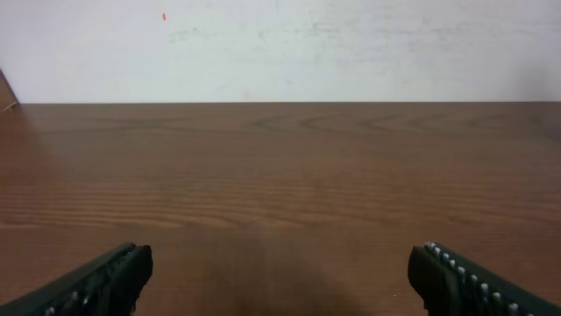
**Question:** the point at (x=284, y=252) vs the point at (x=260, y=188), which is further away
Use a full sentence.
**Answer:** Of the point at (x=284, y=252) and the point at (x=260, y=188), the more distant from the viewpoint is the point at (x=260, y=188).

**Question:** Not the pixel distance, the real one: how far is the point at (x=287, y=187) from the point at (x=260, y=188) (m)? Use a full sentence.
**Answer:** A straight line from the point at (x=287, y=187) to the point at (x=260, y=188) would be 0.035m long.

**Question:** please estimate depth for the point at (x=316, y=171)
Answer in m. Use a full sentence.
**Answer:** The point at (x=316, y=171) has a depth from the camera of 0.401m.

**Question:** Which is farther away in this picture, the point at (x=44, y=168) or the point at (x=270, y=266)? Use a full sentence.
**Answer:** Of the point at (x=44, y=168) and the point at (x=270, y=266), the one farther from the camera is the point at (x=44, y=168).

